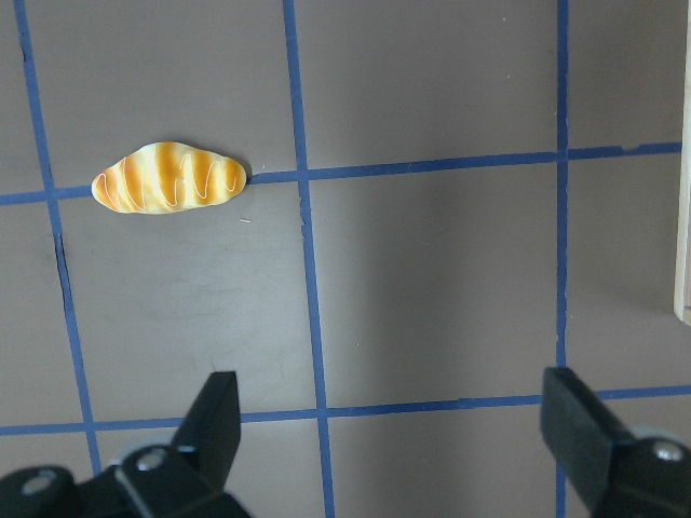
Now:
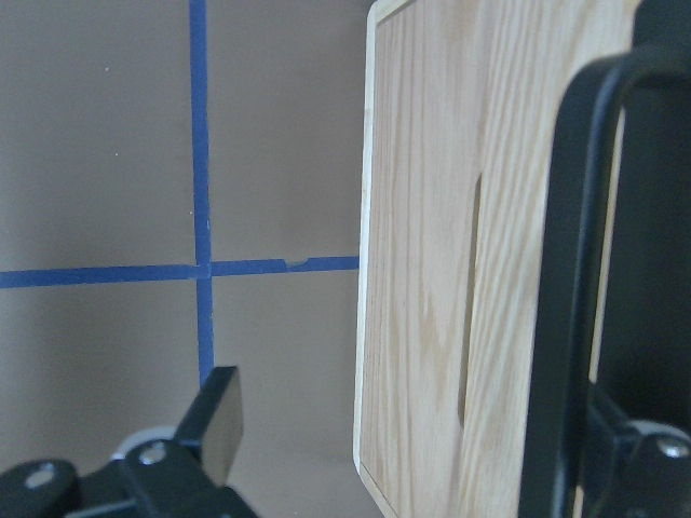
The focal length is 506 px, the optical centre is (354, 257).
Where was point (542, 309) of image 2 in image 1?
out of view
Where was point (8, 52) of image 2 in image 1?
[447, 18]
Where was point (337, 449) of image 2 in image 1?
[661, 301]
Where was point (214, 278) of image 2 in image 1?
[570, 161]
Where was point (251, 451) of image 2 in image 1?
[593, 296]
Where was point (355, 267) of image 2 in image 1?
[679, 150]
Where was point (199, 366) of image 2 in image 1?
[557, 227]
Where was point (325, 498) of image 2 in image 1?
[651, 341]
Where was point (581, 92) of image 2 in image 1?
out of view
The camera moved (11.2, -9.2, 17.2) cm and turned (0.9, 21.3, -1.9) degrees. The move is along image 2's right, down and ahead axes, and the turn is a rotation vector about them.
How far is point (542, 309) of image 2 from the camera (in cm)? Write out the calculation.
Match in image 1: out of view, so can't triangulate
Depth ≈ 12.6 cm
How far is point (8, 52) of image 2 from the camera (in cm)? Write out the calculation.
Match in image 1: (447, 18)
Lens distortion: small
Without the rotation = (447, 18) rotated by (-0.9, -21.3, 1.9) degrees = (265, 28)
Parallax in x = 265 - 8 = 257 px
Pixels from centre = 265 - 354 = -89 px
Depth = (focal length * move right - pixels from centre * move ahead) / parallax = (506 * 11.2 - (-89) * 17.2) / 257 = (5667.2 - (-1530.8)) / 257 = 7198 / 257 = 28.0 cm
